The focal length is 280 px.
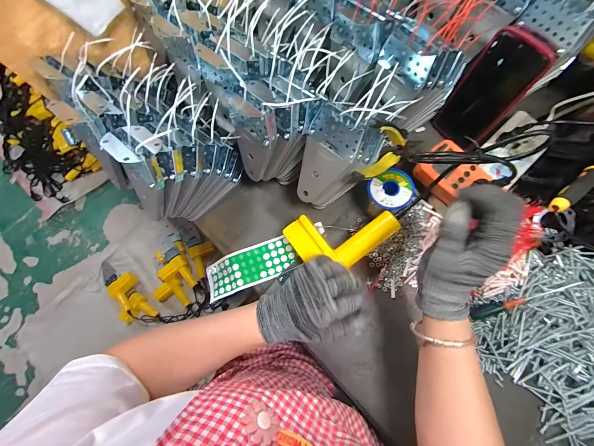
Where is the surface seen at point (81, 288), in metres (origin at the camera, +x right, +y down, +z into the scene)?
(-0.941, 0.287, 1.213)

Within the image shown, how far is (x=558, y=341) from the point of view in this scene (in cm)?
38.6

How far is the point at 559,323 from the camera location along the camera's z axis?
38.4cm

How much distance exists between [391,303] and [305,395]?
192 mm

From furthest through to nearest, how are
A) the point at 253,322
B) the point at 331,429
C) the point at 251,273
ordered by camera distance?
the point at 251,273
the point at 253,322
the point at 331,429

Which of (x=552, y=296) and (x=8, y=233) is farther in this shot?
(x=8, y=233)

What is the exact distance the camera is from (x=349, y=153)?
1.118ft

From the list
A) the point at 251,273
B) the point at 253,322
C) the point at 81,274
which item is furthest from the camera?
the point at 81,274

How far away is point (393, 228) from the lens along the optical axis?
1.291 ft

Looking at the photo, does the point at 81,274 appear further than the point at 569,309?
Yes

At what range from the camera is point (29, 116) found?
132.9 centimetres

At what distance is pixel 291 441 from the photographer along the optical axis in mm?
262

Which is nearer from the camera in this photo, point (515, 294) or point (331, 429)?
point (331, 429)

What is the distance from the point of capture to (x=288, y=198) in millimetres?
483

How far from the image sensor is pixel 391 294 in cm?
43.3

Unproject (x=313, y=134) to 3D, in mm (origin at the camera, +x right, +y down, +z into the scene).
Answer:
(21, -114, 357)

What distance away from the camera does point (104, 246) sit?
4.286ft

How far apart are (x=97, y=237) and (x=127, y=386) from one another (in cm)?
126.7

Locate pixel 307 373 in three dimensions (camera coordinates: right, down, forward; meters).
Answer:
(0.018, 0.250, 0.462)

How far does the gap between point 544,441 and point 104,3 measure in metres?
0.808

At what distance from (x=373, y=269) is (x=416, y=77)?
0.891ft

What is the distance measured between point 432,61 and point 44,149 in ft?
5.577

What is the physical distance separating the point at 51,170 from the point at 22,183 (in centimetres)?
18.6
